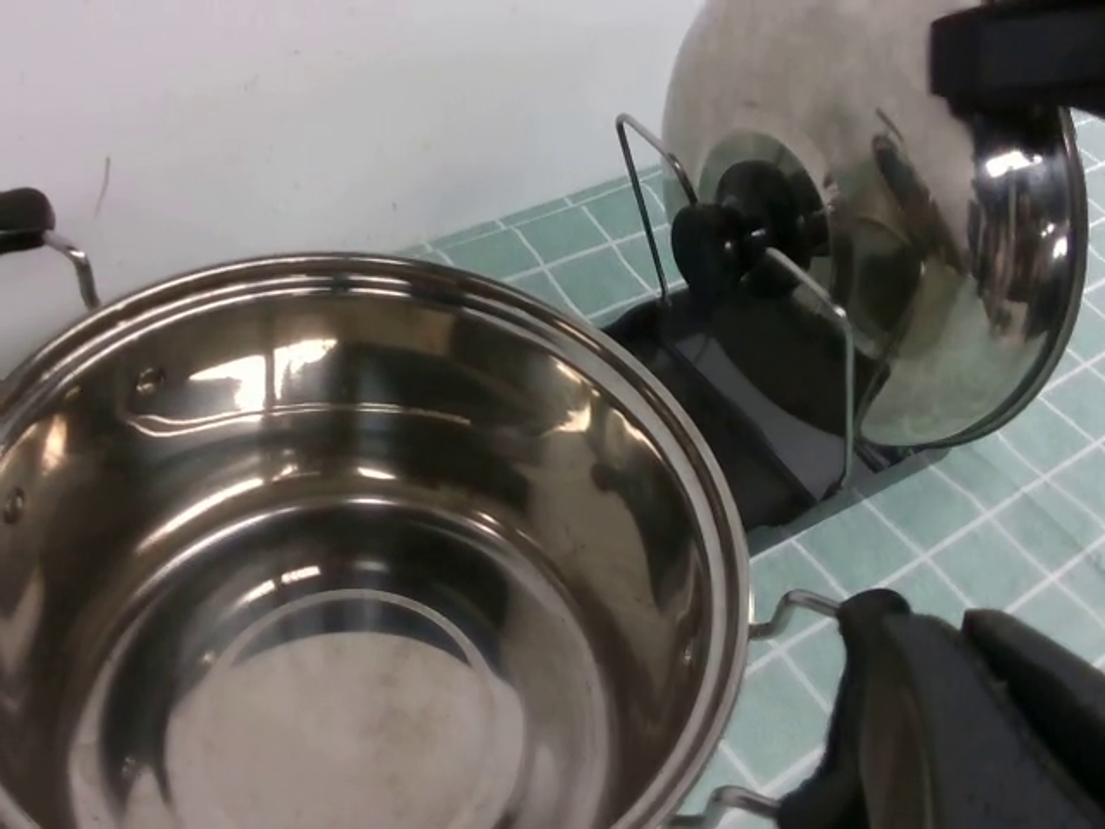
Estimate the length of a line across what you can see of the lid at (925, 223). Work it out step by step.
Actual size ≈ 15.4 cm
Endpoints: (672, 223), (1085, 223)
Size in the image = 1085 - 672 = 413 px
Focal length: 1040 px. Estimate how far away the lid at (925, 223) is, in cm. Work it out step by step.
Distance = focal length × actual size / size in the image = 1040 × 15.4 / 413 = 38.8 cm
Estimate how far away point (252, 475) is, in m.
0.429
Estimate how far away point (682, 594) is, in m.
0.352
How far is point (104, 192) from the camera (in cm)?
45.8
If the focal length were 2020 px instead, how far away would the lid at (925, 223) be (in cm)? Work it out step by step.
Distance = focal length × actual size / size in the image = 2020 × 15.4 / 413 = 75.3 cm
